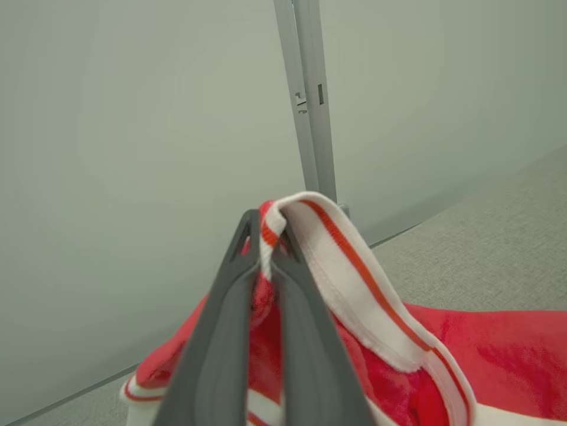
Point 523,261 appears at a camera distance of 30 cm.
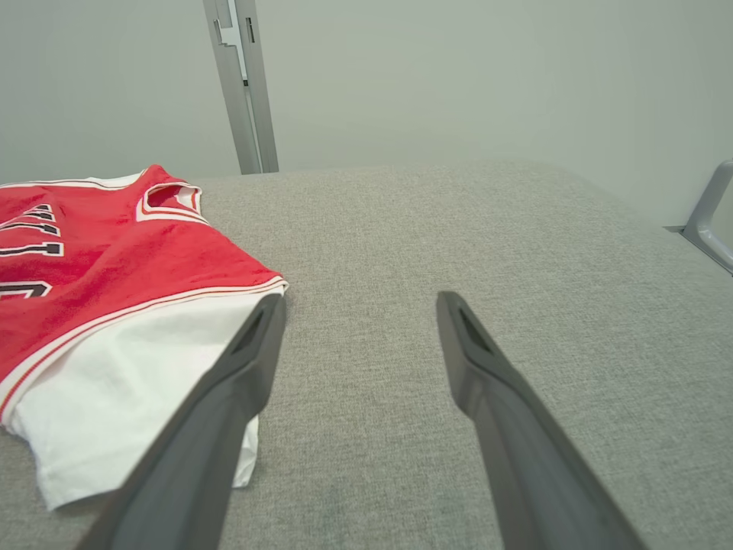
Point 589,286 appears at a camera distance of 27 cm.
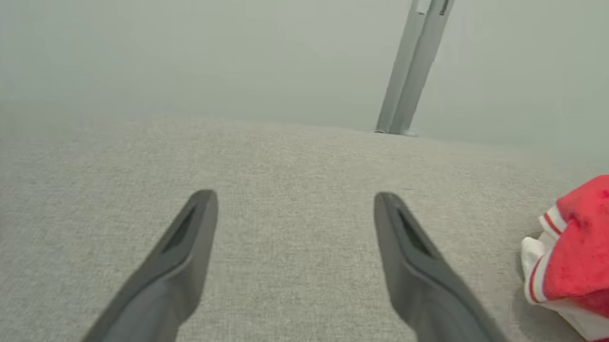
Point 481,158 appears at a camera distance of 45 cm.
